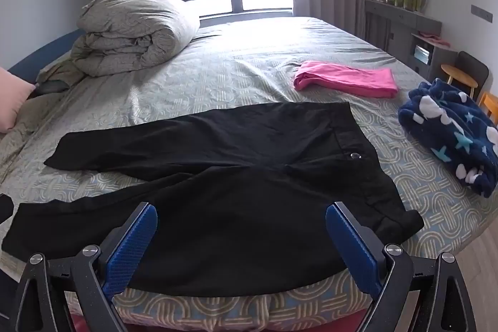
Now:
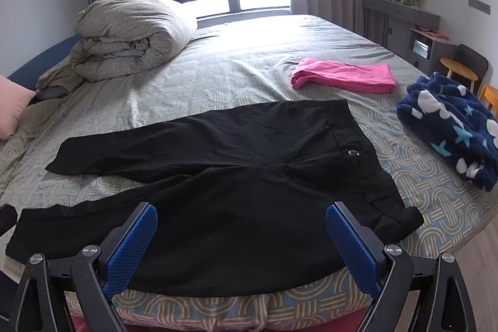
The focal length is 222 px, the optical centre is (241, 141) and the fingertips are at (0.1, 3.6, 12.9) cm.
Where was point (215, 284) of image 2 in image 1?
[216, 285]
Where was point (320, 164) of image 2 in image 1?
[323, 165]
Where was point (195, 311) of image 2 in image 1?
[196, 310]
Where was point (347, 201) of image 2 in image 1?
[347, 202]
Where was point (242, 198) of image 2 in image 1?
[246, 197]
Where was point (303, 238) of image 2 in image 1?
[307, 239]
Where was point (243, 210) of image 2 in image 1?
[247, 208]
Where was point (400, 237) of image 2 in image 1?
[400, 239]
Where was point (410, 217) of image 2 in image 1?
[411, 220]
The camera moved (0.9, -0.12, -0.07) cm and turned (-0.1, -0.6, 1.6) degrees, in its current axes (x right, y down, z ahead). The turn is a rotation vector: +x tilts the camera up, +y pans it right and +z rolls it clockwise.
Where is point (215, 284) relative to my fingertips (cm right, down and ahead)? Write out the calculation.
Match in image 1: (216, 285)
Lens distortion: too large to triangulate
Depth by eye ≈ 22.2 cm
Right of the camera ≈ -3.1 cm
Down from the camera ≈ 17.0 cm
Offset = (right, down, depth) - fingertips = (-3.1, 17.0, 22.2) - (0.1, 3.6, 12.9) = (-3.2, 13.4, 9.3) cm
Would the fingertips close on that exact spot? no
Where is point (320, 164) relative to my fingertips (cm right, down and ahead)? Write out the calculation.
Match in image 1: (323, 165)
Lens distortion: small
Corrected for the turn = (323, 165) rotated by (0.1, 0.6, -1.6) degrees = (326, 162)
Parallax in x = 326 - 320 = 6 px, too small to triangulate
Depth by eye ≈ 32.7 cm
Right of the camera ≈ 12.3 cm
Down from the camera ≈ 3.5 cm
Offset = (right, down, depth) - fingertips = (12.3, 3.5, 32.7) - (0.1, 3.6, 12.9) = (12.2, -0.1, 19.8) cm
Would the fingertips close on that exact spot? no
